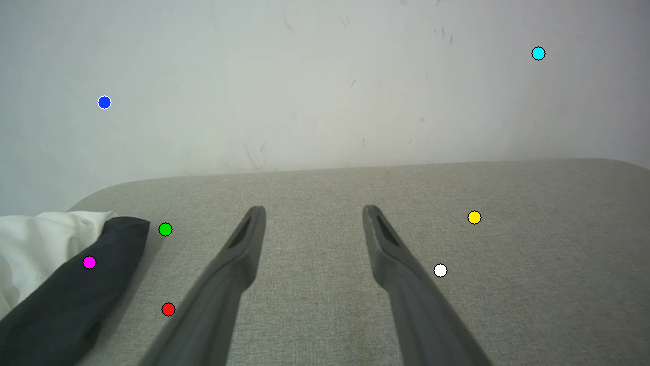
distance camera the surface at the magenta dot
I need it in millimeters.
~225 mm
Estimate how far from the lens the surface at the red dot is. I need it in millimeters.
~227 mm
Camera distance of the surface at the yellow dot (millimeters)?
~312 mm
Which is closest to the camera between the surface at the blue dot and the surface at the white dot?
The surface at the white dot
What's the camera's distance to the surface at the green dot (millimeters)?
~322 mm
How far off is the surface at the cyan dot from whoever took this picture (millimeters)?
~473 mm
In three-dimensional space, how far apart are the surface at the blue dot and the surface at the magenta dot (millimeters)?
~436 mm
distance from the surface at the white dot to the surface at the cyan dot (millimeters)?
~511 mm
